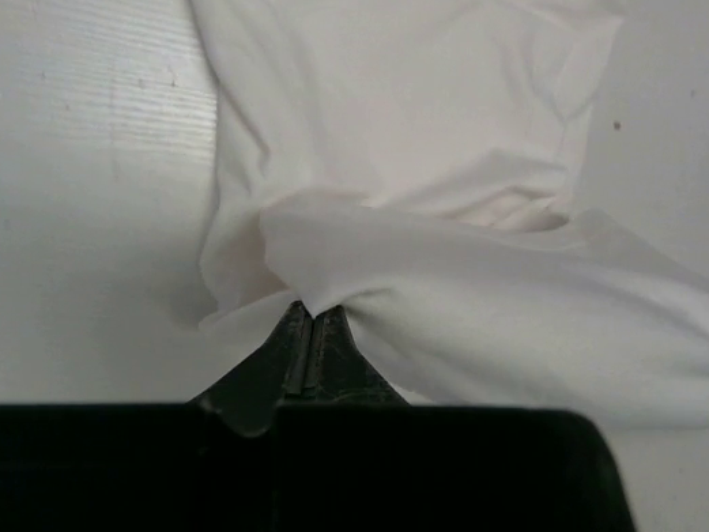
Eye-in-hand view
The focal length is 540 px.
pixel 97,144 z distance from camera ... 29.0cm.
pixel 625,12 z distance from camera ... 37.7cm.
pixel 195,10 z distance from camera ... 29.1cm.
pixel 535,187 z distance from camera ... 37.1cm.
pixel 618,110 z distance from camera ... 39.1cm.
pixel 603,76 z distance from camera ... 38.2cm.
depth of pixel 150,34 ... 28.8cm.
